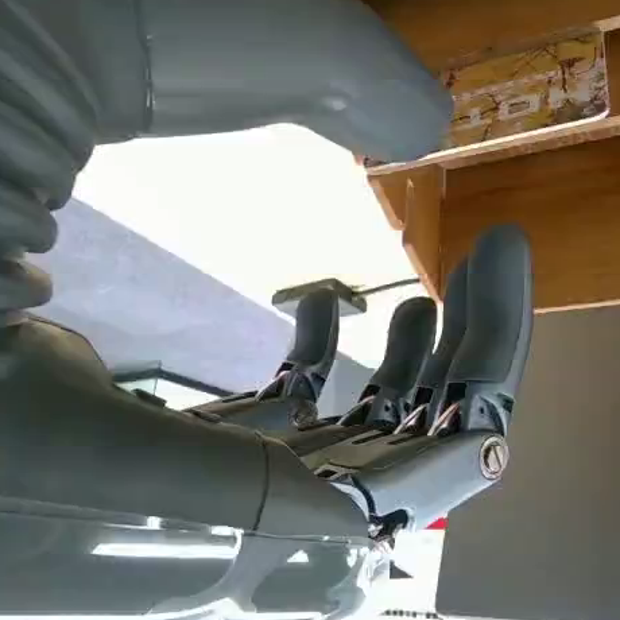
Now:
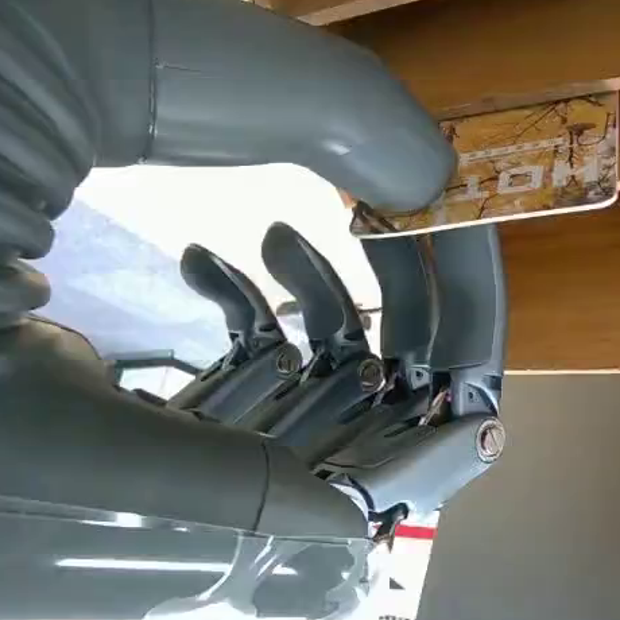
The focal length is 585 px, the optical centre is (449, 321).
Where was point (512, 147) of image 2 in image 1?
[510, 83]
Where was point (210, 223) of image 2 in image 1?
[204, 213]
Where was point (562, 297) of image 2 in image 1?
[564, 240]
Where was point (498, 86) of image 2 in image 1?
[497, 33]
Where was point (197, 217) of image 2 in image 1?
[191, 208]
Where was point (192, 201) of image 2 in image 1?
[185, 192]
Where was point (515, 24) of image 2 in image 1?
out of view
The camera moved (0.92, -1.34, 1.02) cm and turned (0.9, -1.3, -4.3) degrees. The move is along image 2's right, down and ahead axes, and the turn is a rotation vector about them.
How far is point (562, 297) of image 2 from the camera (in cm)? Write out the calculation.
Same point in image 1: (564, 240)
Lens distortion: small
With the camera's turn undone = (564, 240) rotated by (-0.9, 1.3, 4.3) degrees = (583, 258)
Disparity in y = 258 − 297 = -39 px
Pixels from centre = 258 − 321 = -63 px
Depth = (focal length × move down − pixels from centre × move ahead) ÷ disparity = (585 × (-1.34) − (-63) × 1.02) ÷ (-39) = (-783.9 − (-64.26)) ÷ (-39) = -719.64 ÷ (-39) = 18.5 cm
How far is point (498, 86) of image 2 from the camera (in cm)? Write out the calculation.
Same point in image 1: (497, 33)
Lens distortion: small
With the camera's turn undone = (497, 33) rotated by (-0.9, 1.3, 4.3) degrees = (531, 48)
Disparity in y = 48 − 86 = -38 px
Pixels from centre = 48 − 321 = -273 px
Depth = (focal length × move down − pixels from centre × move ahead) ÷ disparity = (585 × (-1.34) − (-273) × 1.02) ÷ (-38) = (-783.9 − (-278.46)) ÷ (-38) = -505.44 ÷ (-38) = 13.3 cm
